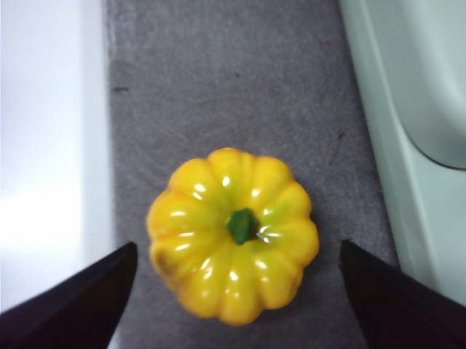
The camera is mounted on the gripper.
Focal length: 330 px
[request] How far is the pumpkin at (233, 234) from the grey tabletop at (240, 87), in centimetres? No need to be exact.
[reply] Best guess: 11 centimetres.
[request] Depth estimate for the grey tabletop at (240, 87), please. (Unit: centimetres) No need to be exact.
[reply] Roughly 21 centimetres from the viewpoint.
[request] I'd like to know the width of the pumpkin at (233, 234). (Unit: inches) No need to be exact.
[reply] About 3 inches, judging by the image.
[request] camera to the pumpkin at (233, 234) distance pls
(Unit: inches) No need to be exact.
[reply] Roughly 5 inches.
